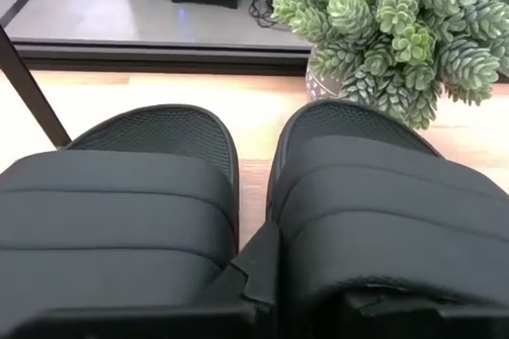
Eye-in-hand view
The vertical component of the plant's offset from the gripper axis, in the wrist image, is 6.4 centimetres up.
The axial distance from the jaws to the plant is 7.3 centimetres.
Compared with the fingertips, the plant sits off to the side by 5.9 centimetres to the right.
